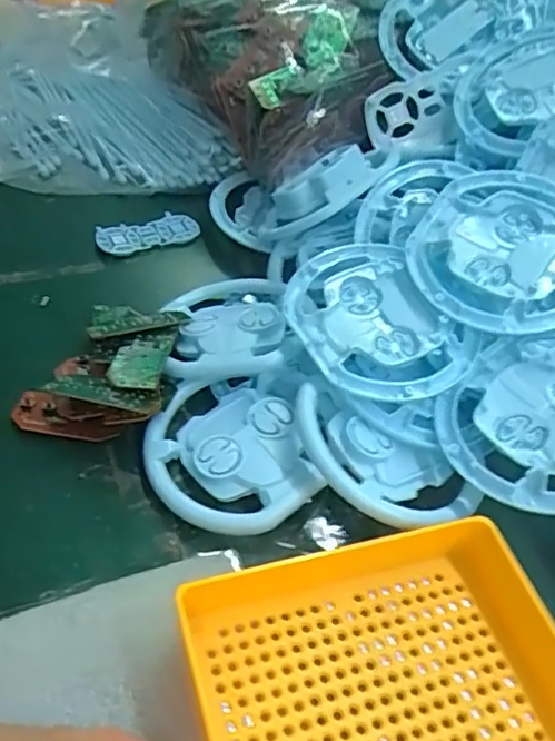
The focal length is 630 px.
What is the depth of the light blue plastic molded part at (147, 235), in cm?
46.3
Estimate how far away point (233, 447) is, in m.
0.32
